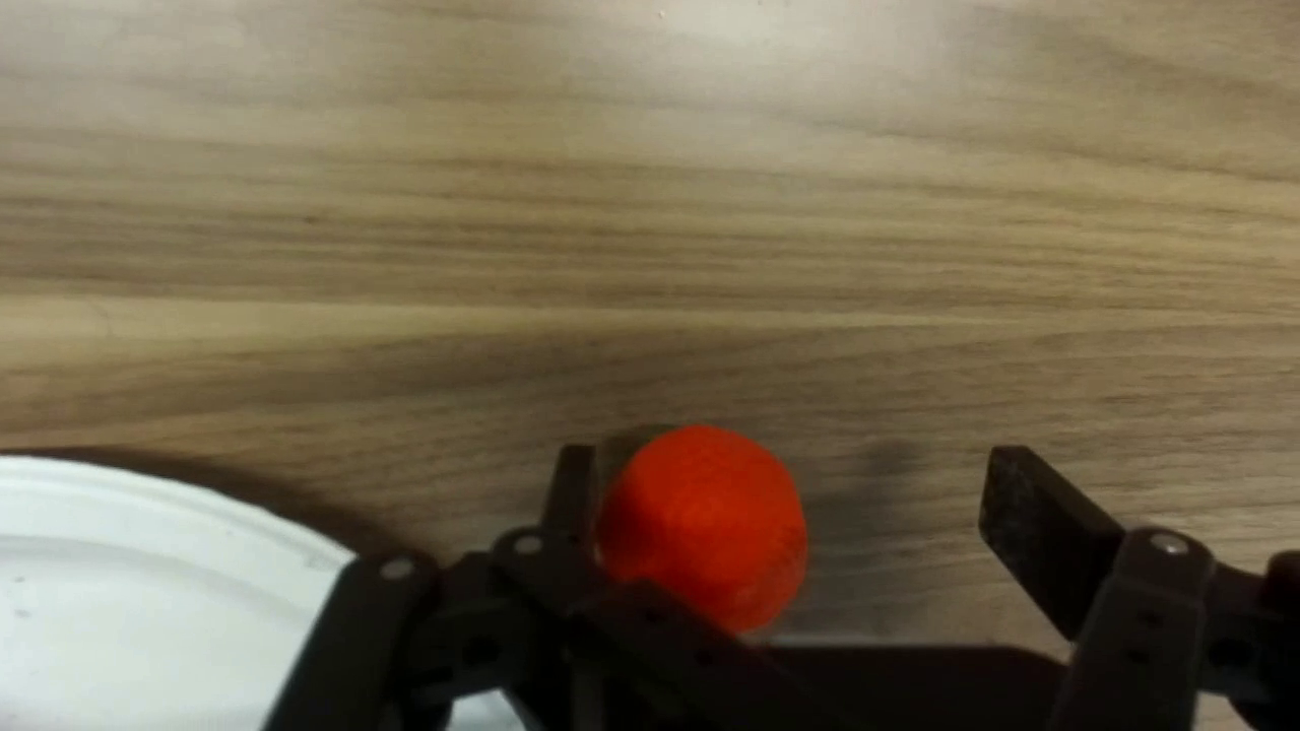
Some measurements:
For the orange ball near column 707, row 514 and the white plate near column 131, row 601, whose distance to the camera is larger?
The white plate.

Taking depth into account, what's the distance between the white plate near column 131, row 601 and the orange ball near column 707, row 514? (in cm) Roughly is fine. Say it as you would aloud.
Thirteen centimetres.

